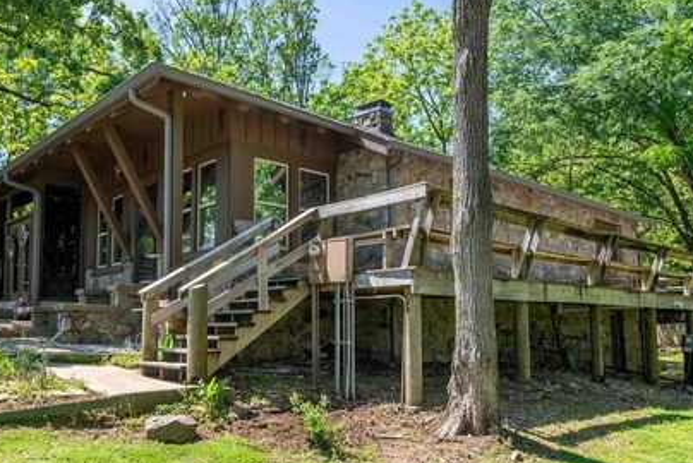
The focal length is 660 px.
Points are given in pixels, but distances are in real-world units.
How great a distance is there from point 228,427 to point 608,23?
59.4ft

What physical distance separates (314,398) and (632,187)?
21.2 metres

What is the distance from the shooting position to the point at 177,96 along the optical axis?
8793 millimetres

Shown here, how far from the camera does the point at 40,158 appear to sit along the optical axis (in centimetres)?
1239

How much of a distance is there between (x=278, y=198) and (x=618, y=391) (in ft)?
19.1

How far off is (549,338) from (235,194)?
6755mm

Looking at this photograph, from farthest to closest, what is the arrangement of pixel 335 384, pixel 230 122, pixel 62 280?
pixel 62 280
pixel 230 122
pixel 335 384

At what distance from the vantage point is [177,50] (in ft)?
84.5

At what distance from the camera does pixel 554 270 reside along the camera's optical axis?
1410cm

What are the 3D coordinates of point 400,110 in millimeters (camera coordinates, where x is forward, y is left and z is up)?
(26499, -2115, 4829)

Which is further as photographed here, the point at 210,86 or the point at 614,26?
the point at 614,26

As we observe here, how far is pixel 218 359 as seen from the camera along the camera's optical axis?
680cm

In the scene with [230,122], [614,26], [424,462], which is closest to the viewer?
[424,462]

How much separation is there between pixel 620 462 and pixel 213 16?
23.9 m

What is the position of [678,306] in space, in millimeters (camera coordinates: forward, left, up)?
(11724, -5641, -1268)

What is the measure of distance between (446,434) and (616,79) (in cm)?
1468

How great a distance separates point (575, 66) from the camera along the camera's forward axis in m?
20.0

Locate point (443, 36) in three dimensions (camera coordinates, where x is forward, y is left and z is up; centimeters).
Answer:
(2600, -374, 760)

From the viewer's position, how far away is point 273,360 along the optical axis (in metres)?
9.26

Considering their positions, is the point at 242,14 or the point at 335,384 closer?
the point at 335,384

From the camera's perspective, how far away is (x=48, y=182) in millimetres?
13561

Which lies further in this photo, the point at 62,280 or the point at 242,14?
the point at 242,14

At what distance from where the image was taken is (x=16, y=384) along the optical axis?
5834 mm
